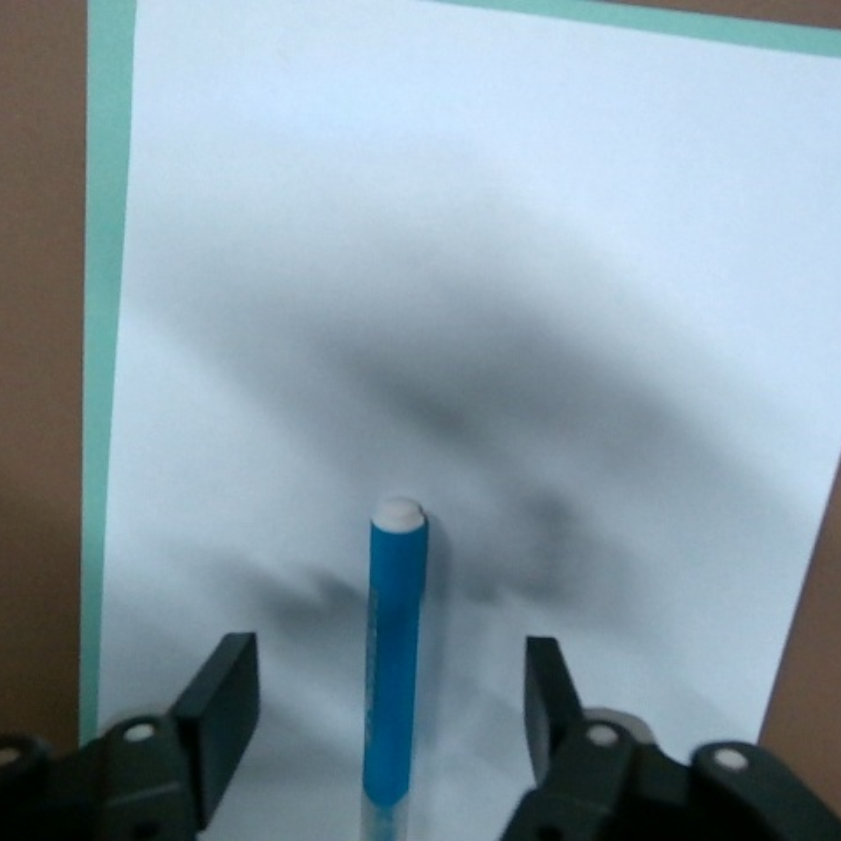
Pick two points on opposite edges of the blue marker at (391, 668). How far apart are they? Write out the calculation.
True span ≈ 1.6 cm
Edges: (366, 668), (418, 670)
Span in the image = sqrt((418 - 366)^2 + (670 - 668)^2) = 52 px
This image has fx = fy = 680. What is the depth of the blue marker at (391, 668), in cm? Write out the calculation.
Depth = focal length * true span / span in the image = 680 * 1.6 / 52 = 20.9 cm
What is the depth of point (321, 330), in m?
0.194
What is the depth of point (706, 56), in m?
0.170
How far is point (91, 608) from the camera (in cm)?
22.1
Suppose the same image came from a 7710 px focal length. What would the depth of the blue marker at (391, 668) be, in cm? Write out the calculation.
Depth = focal length * true span / span in the image = 7710 * 1.6 / 52 = 237.2 cm
